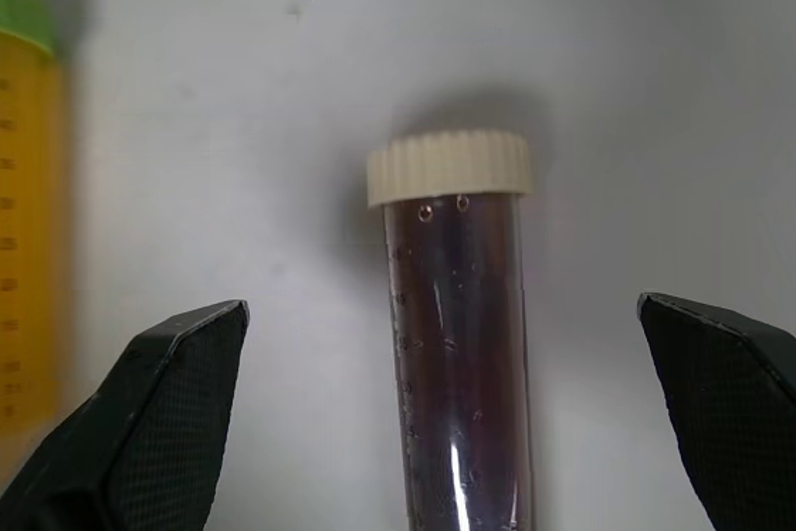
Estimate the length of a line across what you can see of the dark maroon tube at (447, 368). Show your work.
True size ≈ 2.8 cm
Opposite edges: (395, 370), (527, 367)
Apparent size = √((527 - 395)² + (370 - 367)²) = 132 px
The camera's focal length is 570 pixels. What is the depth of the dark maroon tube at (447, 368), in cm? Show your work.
Depth = focal length × true size / apparent size = 570 × 2.8 / 132 = 12.1 cm
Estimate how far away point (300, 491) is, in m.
0.138
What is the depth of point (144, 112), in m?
0.138
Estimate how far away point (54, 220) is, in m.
0.132
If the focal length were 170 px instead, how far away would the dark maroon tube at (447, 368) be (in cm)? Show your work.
Depth = focal length × true size / apparent size = 170 × 2.8 / 132 = 3.6 cm
